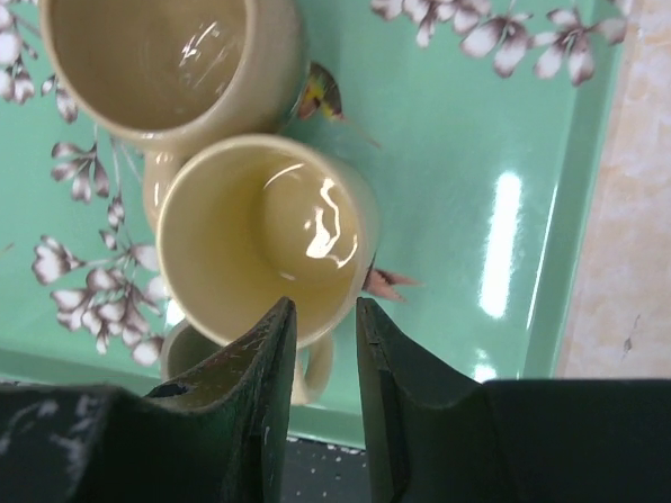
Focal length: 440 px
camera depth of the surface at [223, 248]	8 in
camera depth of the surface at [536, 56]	9 in
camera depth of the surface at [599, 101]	8 in
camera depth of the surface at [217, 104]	6 in
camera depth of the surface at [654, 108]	9 in
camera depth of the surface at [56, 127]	11 in
